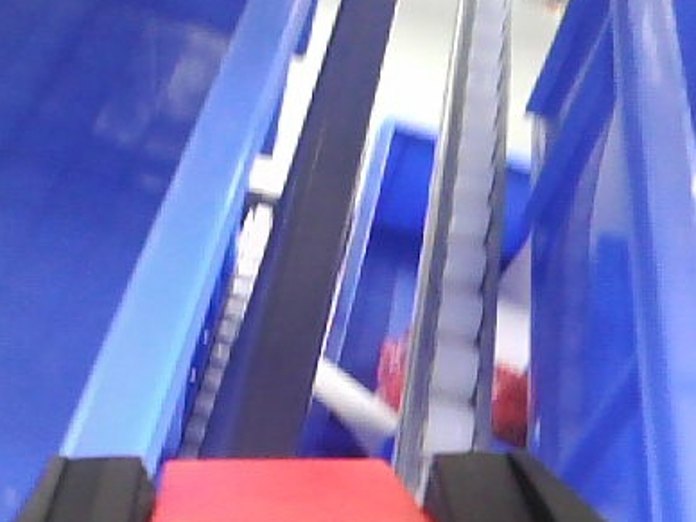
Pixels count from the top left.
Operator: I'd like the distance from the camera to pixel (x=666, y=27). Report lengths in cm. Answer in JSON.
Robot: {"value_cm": 35.1}
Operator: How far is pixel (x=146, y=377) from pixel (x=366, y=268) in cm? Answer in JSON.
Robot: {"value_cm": 100.2}
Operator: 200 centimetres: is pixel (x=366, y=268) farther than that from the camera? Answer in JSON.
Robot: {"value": false}
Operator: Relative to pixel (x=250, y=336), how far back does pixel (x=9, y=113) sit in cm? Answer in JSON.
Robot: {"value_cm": 9.6}
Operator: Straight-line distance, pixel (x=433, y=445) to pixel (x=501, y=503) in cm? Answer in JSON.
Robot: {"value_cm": 33.6}
